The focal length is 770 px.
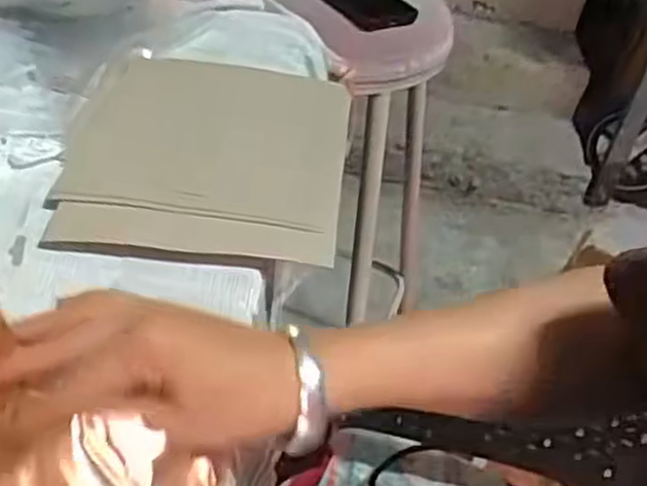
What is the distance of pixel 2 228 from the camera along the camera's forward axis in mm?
514

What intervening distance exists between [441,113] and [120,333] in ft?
5.125

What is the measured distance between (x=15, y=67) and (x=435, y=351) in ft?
1.511

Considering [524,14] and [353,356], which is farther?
[524,14]

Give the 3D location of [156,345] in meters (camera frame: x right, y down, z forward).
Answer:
(-0.075, 0.046, 0.347)

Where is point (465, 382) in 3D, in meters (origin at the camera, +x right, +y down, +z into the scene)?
(0.072, 0.071, 0.404)

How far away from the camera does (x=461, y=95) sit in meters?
1.855

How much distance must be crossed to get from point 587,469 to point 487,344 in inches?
10.99

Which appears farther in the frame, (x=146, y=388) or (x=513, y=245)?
(x=513, y=245)

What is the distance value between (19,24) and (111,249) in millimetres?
316

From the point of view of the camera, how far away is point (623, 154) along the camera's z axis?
6.061 feet

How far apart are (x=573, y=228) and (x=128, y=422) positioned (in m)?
1.667

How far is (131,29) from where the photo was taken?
2.335ft

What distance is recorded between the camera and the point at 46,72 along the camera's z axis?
26.13 inches

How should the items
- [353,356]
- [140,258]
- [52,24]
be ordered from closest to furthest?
[353,356]
[140,258]
[52,24]

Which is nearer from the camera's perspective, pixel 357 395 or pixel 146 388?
pixel 146 388

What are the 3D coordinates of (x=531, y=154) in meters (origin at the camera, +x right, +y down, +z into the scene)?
(0.490, -0.209, 1.868)

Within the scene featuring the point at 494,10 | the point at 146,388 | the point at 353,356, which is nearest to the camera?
the point at 146,388

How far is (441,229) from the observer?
181.5 cm

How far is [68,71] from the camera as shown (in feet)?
2.213

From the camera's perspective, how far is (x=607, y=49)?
6.082 ft

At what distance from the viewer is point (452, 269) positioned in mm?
1675

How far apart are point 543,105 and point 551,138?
0.269 feet
